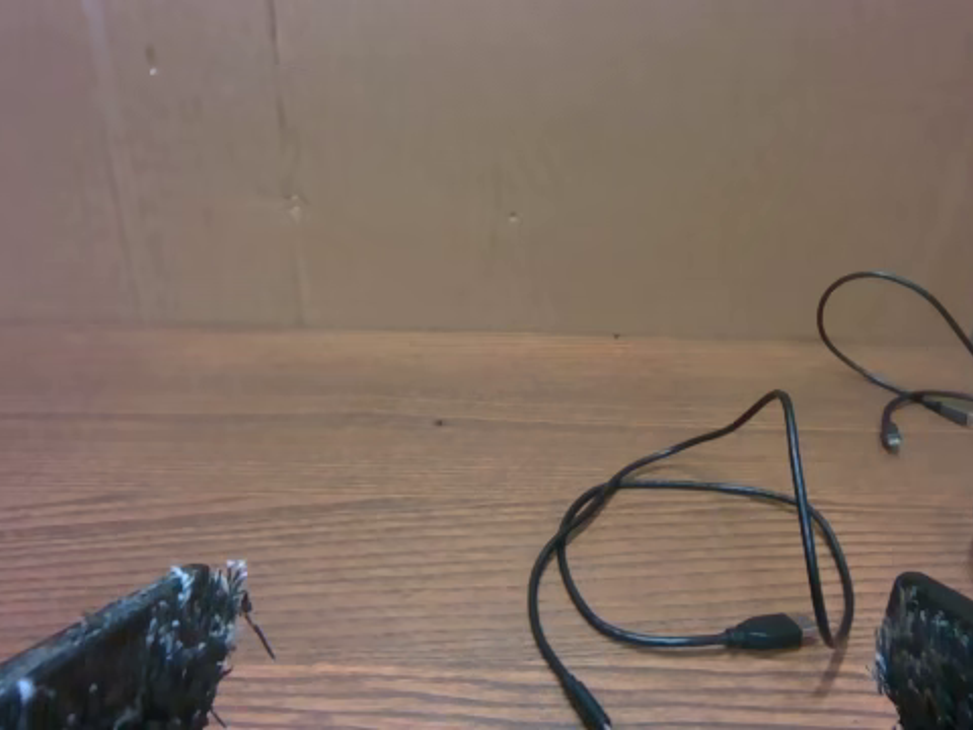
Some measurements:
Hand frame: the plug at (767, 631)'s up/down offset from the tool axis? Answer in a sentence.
Offset is 7 in down.
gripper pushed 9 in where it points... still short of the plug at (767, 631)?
No
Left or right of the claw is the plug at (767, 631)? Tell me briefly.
Right, as far as I can tell.
